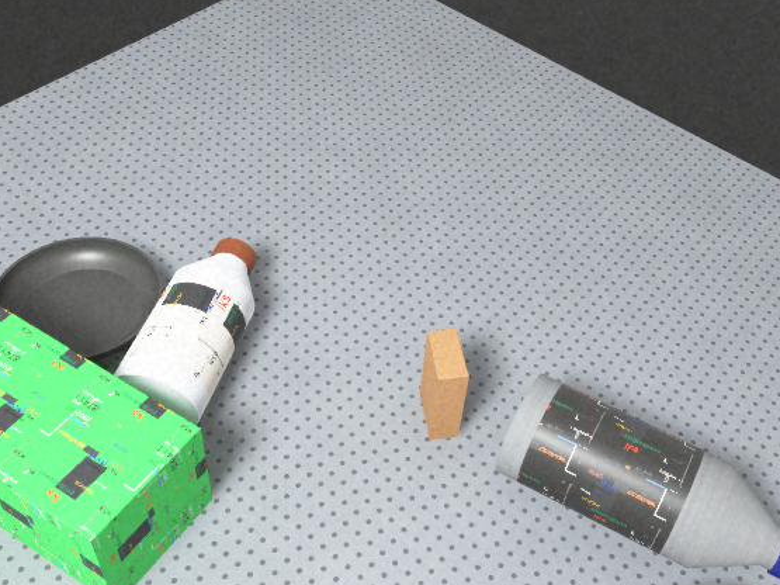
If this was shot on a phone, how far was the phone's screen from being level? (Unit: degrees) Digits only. 41
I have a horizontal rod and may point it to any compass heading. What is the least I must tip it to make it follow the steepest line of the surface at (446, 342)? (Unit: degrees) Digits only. 0
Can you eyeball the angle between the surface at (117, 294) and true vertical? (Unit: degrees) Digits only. 90
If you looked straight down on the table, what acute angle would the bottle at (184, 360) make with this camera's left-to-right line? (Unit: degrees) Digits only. 74
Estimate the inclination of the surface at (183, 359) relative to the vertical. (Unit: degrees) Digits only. 62
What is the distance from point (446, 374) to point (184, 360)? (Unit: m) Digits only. 0.158
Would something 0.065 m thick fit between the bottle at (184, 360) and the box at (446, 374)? Yep
